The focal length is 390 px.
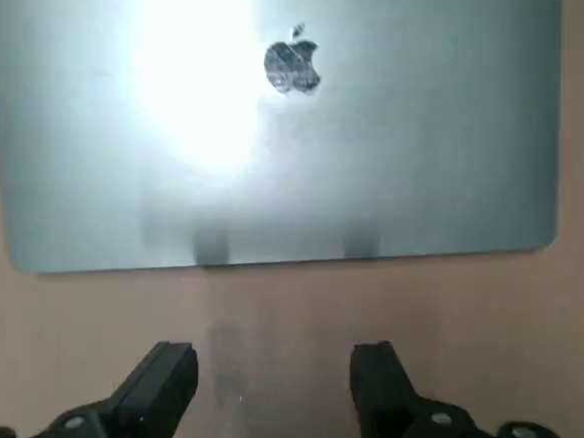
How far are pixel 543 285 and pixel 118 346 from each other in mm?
255

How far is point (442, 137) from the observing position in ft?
0.72

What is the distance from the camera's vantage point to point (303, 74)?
213mm

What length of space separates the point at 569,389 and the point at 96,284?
0.29 m

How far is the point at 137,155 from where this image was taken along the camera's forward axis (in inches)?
8.35

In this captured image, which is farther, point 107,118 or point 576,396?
point 576,396

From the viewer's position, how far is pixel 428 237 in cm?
22.3

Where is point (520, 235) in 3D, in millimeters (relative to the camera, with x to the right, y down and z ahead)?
(135, 10, 226)

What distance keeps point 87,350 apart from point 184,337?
0.182 ft

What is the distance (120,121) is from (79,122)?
0.02m

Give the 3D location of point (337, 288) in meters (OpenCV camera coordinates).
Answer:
(0.026, 0.040, 0.226)

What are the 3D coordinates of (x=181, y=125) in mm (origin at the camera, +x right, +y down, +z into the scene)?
(-59, -50, 212)

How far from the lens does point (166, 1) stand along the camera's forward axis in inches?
8.13

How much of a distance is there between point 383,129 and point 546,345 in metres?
0.17

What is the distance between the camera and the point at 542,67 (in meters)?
0.22

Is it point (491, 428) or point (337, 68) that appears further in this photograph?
point (491, 428)

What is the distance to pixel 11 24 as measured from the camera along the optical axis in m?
0.21

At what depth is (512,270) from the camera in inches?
9.07

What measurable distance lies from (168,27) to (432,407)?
21.0 centimetres

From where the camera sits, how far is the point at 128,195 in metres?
0.21
